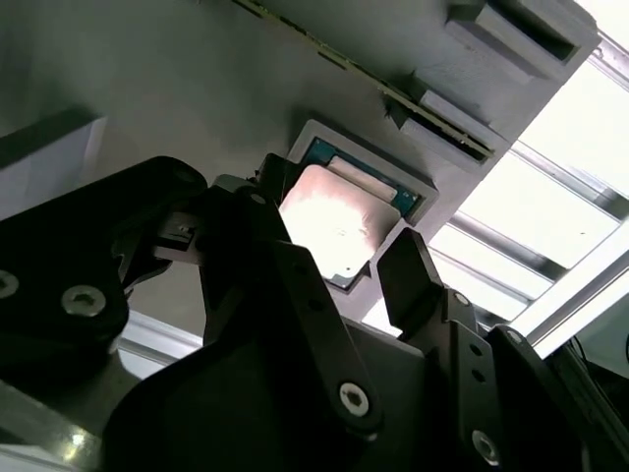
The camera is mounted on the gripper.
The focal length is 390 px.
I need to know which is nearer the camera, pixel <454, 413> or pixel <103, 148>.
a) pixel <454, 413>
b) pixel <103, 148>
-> a
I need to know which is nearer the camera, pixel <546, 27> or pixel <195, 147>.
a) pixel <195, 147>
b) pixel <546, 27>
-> b
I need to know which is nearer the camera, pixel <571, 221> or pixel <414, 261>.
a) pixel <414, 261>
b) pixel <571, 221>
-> a
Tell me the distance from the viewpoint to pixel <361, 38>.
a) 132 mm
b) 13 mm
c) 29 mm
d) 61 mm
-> a
